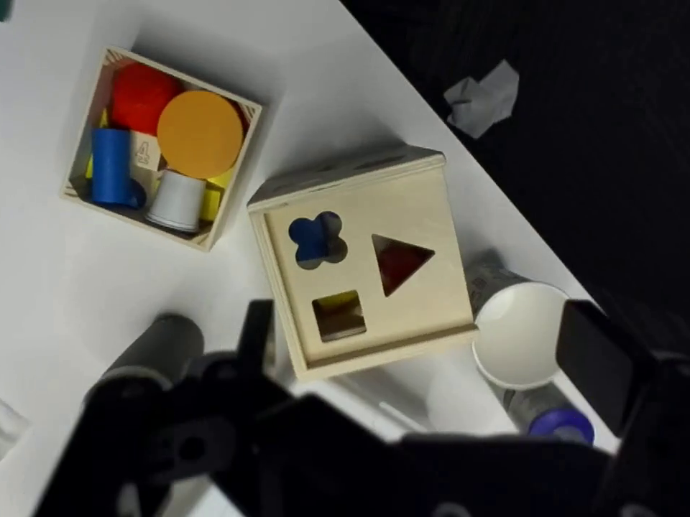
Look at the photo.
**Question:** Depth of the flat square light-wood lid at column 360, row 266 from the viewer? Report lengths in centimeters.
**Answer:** Roughly 37.8 centimeters.

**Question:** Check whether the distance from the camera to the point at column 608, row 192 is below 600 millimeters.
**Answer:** no

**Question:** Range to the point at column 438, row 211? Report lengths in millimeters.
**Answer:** Approximately 377 millimeters.

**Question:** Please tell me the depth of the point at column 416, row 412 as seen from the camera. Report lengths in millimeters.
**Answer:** It's about 524 millimeters away.

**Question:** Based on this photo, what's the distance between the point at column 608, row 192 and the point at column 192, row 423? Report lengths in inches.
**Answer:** About 53.7 inches apart.

